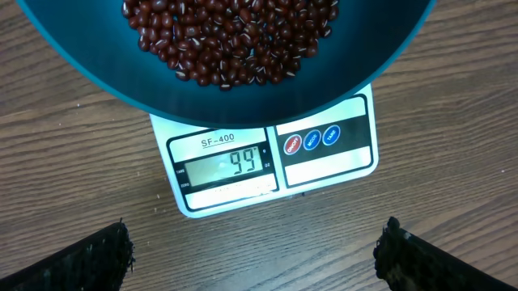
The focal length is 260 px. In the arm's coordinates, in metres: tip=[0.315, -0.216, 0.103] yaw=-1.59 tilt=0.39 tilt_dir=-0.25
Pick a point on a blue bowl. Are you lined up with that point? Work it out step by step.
Blue bowl: at (83, 27)
Spot straight below the gripper: (246, 183)
Offset right in the picture ≈ -0.073 m
Offset up in the picture ≈ 0.083 m
Picture right, in the arm's axes = (cos(yaw), sin(yaw)) = (cos(-1.59), sin(-1.59)) = (-0.019, -1.000)
Picture up, in the arm's axes = (-sin(yaw), cos(yaw)) = (1.000, -0.019)
Move = offset right · picture right + offset up · picture up = -0.073 · (-0.019, -1.000) + 0.083 · (1.000, -0.019) = (0.084, 0.071) m
Target = tip + move = (0.315, -0.216) + (0.084, 0.071) = (0.399, -0.145) m
Distance to move = √(0.084² + 0.071²) = 0.110 m
Lined up (within 0.02 m)? 0.110 ≥ 0.02, so no
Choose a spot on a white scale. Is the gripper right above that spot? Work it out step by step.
White scale: at (236, 168)
Spot straight below the gripper: (246, 183)
Offset right in the picture ≈ -0.007 m
Offset up in the picture ≈ 0.011 m
Picture right, in the arm's axes = (cos(yaw), sin(yaw)) = (cos(-1.59), sin(-1.59)) = (-0.019, -1.000)
Picture up, in the arm's axes = (-sin(yaw), cos(yaw)) = (1.000, -0.019)
Move = offset right · picture right + offset up · picture up = -0.007 · (-0.019, -1.000) + 0.011 · (1.000, -0.019) = (0.011, 0.007) m
Target = tip + move = (0.315, -0.216) + (0.011, 0.007) = (0.326, -0.209) m
Distance to move = √(0.011² + 0.007²) = 0.013 m
Lined up (within 0.02 m)? 0.013 < 0.02, so yes
